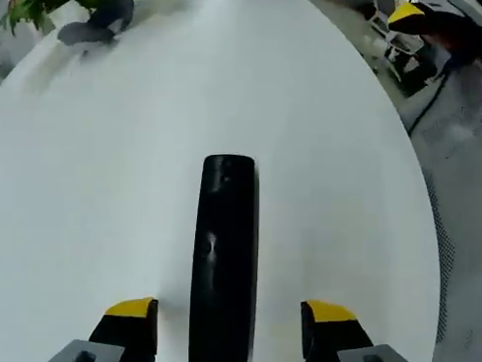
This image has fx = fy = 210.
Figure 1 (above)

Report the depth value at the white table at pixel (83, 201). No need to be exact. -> about 14 centimeters
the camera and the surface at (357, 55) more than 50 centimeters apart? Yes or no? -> no
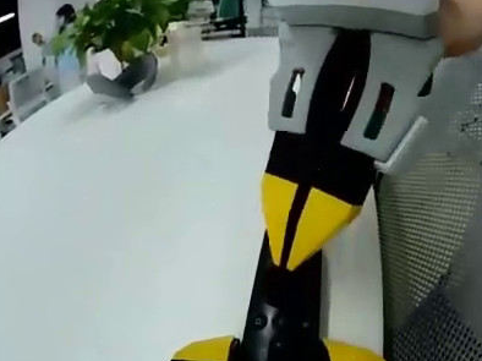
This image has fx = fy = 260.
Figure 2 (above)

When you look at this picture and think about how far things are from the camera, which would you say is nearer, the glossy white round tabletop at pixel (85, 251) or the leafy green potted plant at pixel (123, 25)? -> the glossy white round tabletop
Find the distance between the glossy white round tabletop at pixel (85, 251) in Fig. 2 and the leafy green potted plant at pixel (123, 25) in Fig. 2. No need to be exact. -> about 53 centimeters
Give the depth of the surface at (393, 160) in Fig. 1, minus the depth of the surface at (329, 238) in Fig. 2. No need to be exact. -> 7 centimeters
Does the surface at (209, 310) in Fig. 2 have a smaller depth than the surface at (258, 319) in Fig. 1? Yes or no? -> no
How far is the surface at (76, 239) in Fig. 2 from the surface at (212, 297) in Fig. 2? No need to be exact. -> about 15 centimeters
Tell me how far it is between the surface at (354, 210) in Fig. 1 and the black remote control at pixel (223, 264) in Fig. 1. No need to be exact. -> about 11 centimeters
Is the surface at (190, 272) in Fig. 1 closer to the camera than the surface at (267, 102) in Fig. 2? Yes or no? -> yes
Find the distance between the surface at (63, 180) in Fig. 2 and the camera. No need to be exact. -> about 29 centimeters
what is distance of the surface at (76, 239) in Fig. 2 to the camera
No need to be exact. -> about 20 centimeters
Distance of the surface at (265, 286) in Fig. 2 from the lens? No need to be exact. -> about 13 centimeters
